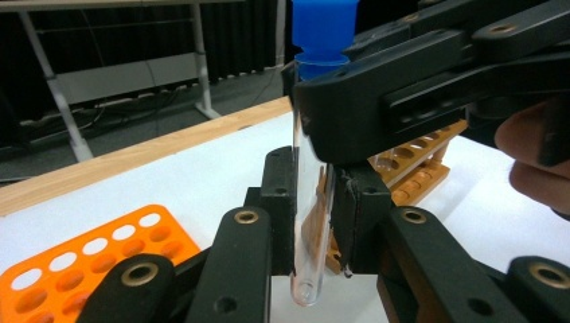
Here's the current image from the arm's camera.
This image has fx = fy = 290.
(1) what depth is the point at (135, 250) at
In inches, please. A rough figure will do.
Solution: about 9 in
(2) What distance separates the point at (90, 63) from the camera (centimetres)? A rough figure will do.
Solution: about 166 cm
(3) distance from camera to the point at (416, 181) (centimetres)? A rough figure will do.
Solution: about 38 cm
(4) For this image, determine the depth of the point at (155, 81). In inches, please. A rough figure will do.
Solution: about 66 in
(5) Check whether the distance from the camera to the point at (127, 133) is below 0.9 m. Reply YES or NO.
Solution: NO
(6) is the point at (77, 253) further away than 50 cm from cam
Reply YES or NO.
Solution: NO
